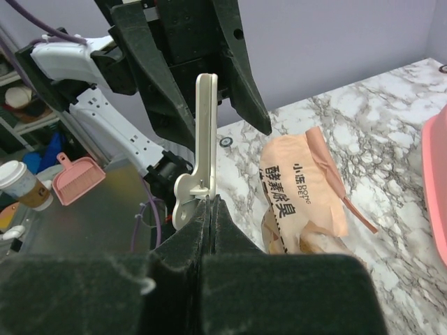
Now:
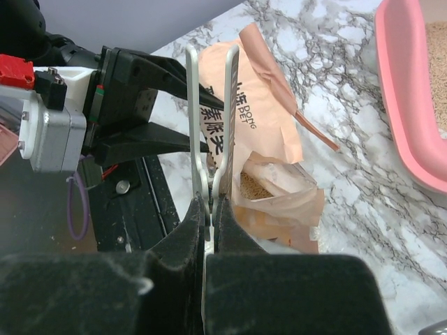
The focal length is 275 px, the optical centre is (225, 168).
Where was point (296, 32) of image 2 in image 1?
[351, 129]
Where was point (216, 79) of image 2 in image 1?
[282, 161]
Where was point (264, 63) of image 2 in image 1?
[322, 156]
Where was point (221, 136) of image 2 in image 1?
[284, 204]
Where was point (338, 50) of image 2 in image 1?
[387, 150]
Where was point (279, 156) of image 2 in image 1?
[329, 228]
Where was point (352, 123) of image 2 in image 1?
[395, 215]
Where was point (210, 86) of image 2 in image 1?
[277, 166]
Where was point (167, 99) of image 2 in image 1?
[232, 165]
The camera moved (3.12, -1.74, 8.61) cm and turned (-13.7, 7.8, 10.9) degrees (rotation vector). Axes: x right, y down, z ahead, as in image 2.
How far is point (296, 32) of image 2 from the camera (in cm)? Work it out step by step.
Same point in image 1: (351, 129)
Lens distortion: small
Corrected for the turn = (351, 129) rotated by (13.7, -7.8, -10.9) degrees = (300, 41)
Disparity in y = 41 − 32 = 9 px, too small to triangulate
Depth by eye ≈ 58.5 cm
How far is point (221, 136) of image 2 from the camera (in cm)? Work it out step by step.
Same point in image 1: (284, 204)
Lens distortion: small
Corrected for the turn = (284, 204) rotated by (13.7, -7.8, -10.9) degrees = (245, 130)
Disparity in x = 245 − 221 = 24 px
Pixels from centre = 245 − 225 = 20 px
Depth = (focal length × move right − pixels from centre × move ahead) / disparity = (275 × 3.12 − 20 × 8.61) / 24 = (858 − 172.2) / 24 = 685.8 / 24 = 28.6 cm
